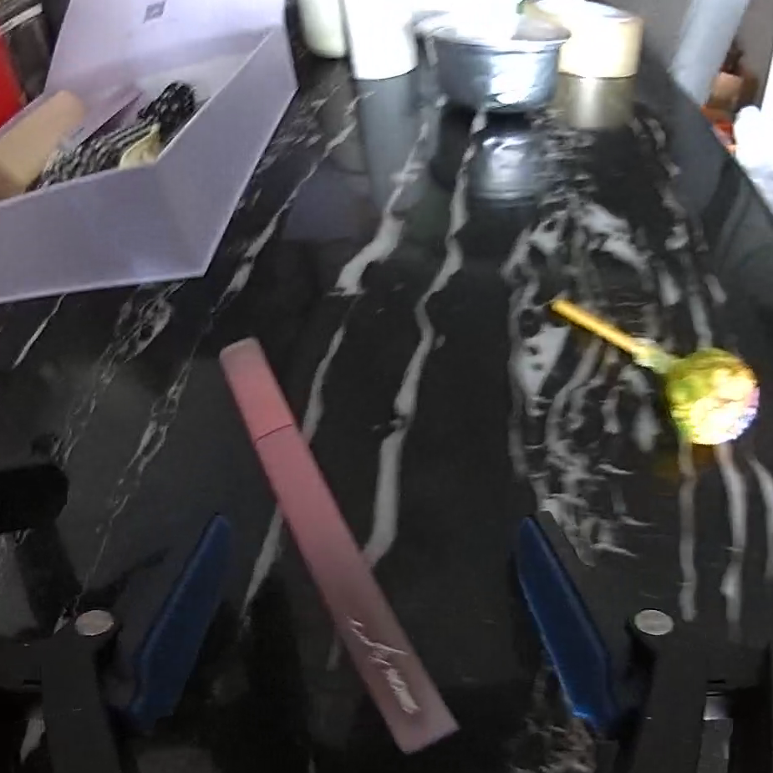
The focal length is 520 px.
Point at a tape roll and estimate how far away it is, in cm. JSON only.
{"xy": [603, 40], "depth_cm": 30.3}
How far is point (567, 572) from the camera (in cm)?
8.8
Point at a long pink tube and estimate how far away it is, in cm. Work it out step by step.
Pixel: (332, 550)
Edge pixels: (301, 560), (352, 534)
Size in the image = sqrt((352 - 301)^2 + (560 - 534)^2) = 57 px
Real size: about 1.5 cm
Depth = focal length * real size / size in the image = 520 * 1.5 / 57 = 13.7 cm
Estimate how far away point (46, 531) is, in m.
0.143
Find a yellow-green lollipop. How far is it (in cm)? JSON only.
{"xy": [704, 391], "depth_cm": 12.3}
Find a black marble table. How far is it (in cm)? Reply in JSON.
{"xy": [453, 328], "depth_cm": 17.7}
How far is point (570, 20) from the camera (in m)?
0.299
